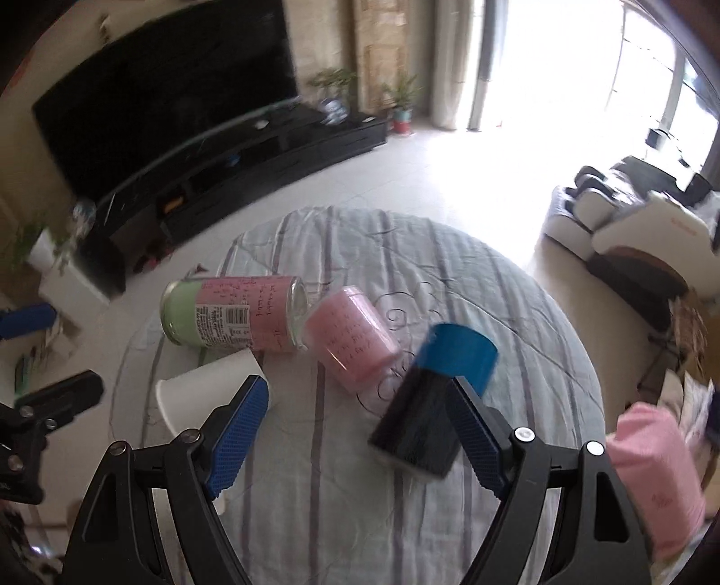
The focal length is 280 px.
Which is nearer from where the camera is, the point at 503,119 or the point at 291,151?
the point at 291,151

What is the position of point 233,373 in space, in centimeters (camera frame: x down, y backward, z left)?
(4.8, -18.9, 9.0)

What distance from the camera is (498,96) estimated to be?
173.1 centimetres

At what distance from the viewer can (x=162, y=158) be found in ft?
3.54

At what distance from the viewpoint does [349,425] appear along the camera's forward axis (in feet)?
0.71

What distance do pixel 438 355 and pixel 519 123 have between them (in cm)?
331.4

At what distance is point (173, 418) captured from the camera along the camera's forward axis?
156 mm

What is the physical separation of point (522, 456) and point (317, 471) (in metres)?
0.18

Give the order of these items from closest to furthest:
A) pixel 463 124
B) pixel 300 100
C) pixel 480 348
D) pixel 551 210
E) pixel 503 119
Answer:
pixel 480 348 → pixel 551 210 → pixel 300 100 → pixel 463 124 → pixel 503 119

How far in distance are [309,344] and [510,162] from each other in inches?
88.80

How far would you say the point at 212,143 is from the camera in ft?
3.94

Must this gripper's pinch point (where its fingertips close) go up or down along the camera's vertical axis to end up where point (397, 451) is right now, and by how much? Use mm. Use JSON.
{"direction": "down", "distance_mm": 53}

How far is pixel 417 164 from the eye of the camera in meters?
1.63

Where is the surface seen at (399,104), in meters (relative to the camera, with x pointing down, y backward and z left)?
(-1.610, -1.732, -0.355)

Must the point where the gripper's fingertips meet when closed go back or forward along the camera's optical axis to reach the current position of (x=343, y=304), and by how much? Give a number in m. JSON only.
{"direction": "forward", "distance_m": 0.079}

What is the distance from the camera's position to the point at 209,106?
41.13 inches

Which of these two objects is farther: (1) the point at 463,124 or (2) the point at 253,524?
(1) the point at 463,124

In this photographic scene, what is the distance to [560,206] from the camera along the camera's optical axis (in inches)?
45.78

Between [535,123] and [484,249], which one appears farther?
[535,123]

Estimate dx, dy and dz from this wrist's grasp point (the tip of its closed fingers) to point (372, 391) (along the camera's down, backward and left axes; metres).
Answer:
(0.034, -0.101, -0.014)

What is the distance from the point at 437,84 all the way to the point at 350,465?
260.8 centimetres

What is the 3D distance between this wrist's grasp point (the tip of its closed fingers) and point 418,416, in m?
0.06

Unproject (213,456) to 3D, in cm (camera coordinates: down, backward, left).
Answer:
(4.3, -6.4, 4.1)

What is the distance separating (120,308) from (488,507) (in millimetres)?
1739

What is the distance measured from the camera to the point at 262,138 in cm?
120.5

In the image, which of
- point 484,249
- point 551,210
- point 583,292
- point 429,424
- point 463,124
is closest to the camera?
point 429,424

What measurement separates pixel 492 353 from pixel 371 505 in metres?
0.15
